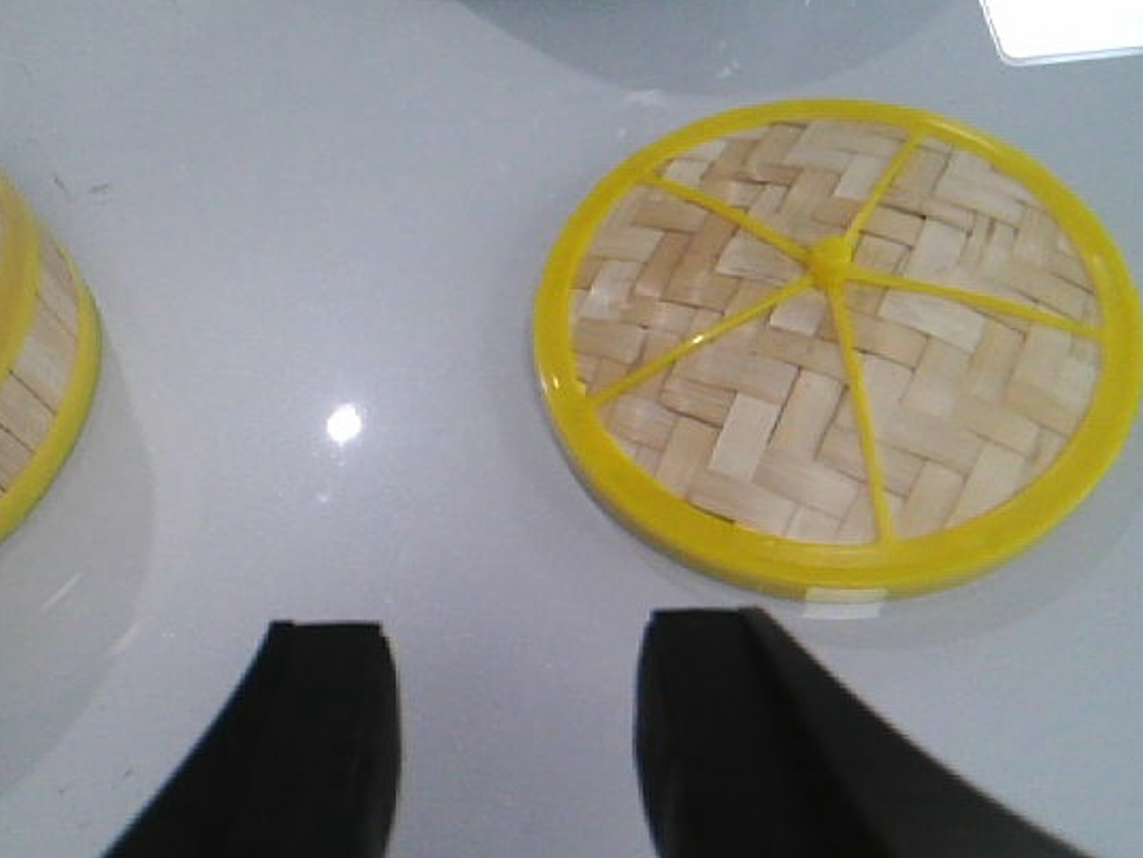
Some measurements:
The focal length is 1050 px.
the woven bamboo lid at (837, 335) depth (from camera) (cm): 37.3
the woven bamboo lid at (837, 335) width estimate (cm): 21.5
